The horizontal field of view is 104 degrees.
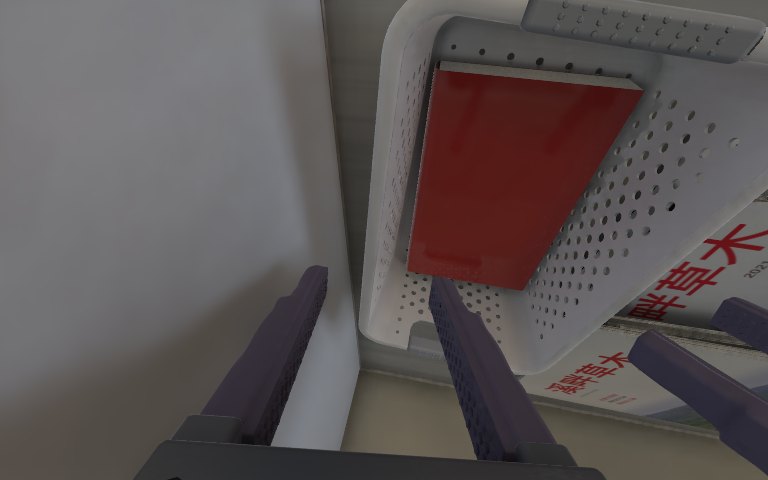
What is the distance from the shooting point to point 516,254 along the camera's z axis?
25.4 centimetres

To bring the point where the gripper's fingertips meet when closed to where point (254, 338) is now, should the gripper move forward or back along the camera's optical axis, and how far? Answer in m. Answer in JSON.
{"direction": "back", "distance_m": 0.068}

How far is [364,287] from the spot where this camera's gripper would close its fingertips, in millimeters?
50

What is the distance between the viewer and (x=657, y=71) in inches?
6.66

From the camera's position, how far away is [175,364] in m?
0.105

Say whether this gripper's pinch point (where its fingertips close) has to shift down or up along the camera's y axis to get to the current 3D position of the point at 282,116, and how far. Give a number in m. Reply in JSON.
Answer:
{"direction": "up", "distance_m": 0.088}

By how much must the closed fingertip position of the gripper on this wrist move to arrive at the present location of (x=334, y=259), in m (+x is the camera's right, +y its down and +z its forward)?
(-0.044, -0.007, 0.116)

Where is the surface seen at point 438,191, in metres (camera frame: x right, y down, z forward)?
(0.041, -0.036, 0.225)

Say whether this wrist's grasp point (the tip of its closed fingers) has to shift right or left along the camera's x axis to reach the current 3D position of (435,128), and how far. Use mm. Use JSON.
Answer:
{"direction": "right", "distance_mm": 36}

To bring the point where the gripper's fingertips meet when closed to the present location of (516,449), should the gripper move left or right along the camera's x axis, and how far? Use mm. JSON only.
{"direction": "right", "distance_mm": 33}

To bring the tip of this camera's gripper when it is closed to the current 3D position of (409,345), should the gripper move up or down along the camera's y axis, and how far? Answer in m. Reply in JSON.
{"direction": "down", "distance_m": 0.067}

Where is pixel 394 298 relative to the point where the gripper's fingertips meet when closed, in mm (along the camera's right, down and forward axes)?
(13, 31, 124)

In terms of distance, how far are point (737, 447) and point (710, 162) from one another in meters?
0.115

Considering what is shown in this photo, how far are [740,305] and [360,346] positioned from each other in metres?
0.416

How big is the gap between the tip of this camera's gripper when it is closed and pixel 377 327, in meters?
0.115

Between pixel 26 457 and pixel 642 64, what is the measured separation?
289 mm

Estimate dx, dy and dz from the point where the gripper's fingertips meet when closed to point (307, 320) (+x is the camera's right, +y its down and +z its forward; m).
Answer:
(-0.027, 0.007, -0.049)

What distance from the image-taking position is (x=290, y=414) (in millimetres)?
223

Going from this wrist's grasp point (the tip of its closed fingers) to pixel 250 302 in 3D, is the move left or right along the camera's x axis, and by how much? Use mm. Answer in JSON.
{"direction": "left", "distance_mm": 63}

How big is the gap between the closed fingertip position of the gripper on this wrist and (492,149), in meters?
0.115
